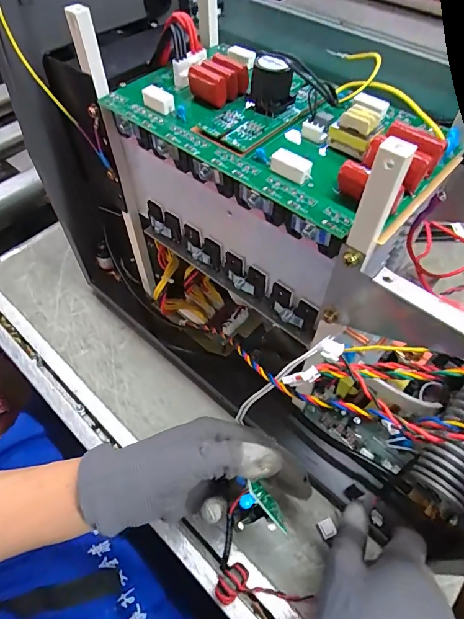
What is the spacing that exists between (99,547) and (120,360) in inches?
7.85

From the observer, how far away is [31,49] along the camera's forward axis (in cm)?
31.8

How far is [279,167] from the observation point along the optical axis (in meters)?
0.225

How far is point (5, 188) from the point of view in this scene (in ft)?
2.089

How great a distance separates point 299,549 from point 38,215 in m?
0.612

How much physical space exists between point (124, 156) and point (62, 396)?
0.840ft

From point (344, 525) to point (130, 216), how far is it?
1.050 feet

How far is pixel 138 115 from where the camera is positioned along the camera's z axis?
265mm

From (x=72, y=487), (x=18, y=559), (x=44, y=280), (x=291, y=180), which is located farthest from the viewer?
(x=44, y=280)

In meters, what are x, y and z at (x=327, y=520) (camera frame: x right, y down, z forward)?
(0.083, 0.183, 0.340)

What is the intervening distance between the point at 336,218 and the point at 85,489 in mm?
240

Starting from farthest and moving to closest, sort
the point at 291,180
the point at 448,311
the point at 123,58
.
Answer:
1. the point at 123,58
2. the point at 291,180
3. the point at 448,311

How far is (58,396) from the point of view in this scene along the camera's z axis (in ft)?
1.355

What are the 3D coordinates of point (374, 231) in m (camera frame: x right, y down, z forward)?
(0.069, -0.038, 0.190)

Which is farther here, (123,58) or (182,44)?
(123,58)

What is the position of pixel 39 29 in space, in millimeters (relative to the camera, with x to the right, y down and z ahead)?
(-151, -220, 308)

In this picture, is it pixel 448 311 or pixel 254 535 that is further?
pixel 254 535

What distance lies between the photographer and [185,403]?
405 millimetres

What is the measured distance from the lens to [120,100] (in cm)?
27.5

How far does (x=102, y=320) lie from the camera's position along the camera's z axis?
1.542ft

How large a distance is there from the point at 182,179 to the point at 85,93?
9.5cm

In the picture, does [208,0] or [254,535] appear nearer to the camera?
[208,0]

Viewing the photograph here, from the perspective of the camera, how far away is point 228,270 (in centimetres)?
31.3
